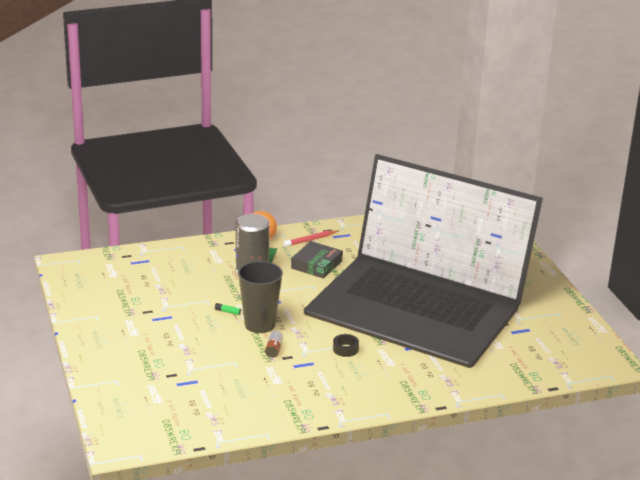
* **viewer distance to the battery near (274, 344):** 8.1ft
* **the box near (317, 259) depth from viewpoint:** 9.0ft
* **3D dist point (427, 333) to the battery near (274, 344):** 0.9ft
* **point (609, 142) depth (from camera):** 16.8ft
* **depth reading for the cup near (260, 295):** 8.2ft
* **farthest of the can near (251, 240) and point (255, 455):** the can near (251, 240)
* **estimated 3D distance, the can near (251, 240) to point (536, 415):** 4.3ft
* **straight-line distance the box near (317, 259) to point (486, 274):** 1.1ft
